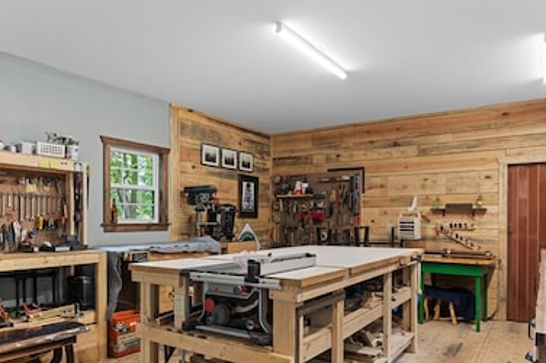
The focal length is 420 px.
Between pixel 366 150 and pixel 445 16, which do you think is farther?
pixel 366 150

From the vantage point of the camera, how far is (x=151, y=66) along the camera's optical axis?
423 cm

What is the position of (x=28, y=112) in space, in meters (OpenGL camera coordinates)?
(-2.31, 0.64, -4.00)

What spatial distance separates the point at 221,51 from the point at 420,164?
3507 mm

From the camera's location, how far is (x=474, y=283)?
5.59 meters

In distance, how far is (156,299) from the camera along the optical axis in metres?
2.66

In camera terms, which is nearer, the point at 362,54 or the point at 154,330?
the point at 154,330

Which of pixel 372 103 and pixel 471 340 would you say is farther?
pixel 372 103

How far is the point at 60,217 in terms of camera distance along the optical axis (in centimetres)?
410

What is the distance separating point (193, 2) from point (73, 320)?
2.80 meters

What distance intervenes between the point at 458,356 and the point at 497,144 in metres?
2.96

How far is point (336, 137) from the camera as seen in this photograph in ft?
22.6

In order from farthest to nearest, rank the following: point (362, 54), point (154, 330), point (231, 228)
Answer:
point (231, 228) → point (362, 54) → point (154, 330)

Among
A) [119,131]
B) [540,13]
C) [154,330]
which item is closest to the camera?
[154,330]

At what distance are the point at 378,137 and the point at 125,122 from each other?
11.9ft

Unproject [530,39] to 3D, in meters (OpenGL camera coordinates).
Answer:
(2.15, 1.16, -3.76)

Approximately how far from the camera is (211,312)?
239 centimetres

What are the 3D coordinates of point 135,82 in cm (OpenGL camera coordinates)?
(-150, 106, -468)

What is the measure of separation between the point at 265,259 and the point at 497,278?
4449mm

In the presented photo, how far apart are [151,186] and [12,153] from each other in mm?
1994

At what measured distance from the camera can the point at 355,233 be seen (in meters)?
6.33

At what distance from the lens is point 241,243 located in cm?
576

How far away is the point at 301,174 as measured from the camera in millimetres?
7099
